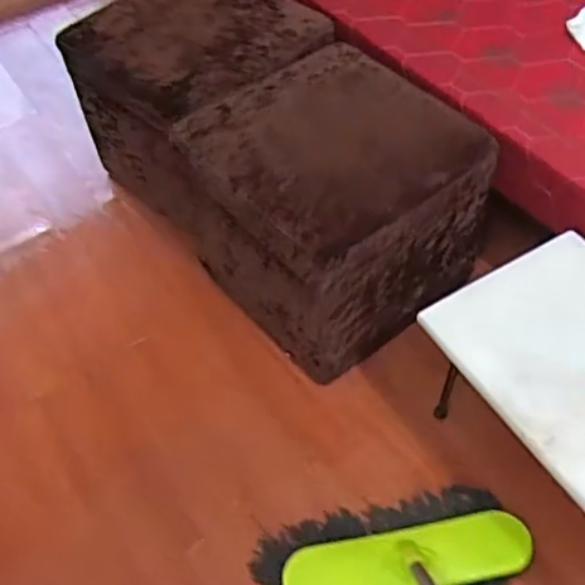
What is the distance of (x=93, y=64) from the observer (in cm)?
133.4

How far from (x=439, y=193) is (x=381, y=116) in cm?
15.6

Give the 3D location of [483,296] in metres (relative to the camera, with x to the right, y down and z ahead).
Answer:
(0.277, 0.006, 1.044)

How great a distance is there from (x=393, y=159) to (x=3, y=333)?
84.6 centimetres

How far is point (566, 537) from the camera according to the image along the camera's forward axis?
1149 mm

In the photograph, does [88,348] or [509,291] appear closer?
[509,291]

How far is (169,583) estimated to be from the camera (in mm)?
1150

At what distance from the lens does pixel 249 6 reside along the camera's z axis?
1352 mm

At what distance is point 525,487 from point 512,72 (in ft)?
2.255

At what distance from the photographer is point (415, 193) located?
108.1 cm

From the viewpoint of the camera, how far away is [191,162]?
46.63 inches

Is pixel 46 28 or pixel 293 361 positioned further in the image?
pixel 46 28

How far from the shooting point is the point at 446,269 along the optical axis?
1.326 meters

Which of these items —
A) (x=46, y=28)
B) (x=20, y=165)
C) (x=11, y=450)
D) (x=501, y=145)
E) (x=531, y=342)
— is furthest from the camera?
(x=46, y=28)

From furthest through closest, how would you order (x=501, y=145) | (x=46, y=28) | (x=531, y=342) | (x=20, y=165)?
(x=46, y=28), (x=20, y=165), (x=501, y=145), (x=531, y=342)

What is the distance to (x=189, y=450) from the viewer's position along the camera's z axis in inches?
49.46

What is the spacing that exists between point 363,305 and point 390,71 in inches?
17.00

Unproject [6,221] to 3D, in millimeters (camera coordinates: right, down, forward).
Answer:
(-622, -156, 1594)

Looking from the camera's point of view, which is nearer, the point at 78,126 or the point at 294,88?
the point at 294,88

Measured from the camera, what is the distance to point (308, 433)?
128.3 centimetres

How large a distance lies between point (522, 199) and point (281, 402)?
1.785 feet

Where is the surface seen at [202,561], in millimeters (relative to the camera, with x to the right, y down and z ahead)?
(-144, 430, 1177)

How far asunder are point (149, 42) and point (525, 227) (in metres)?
0.766
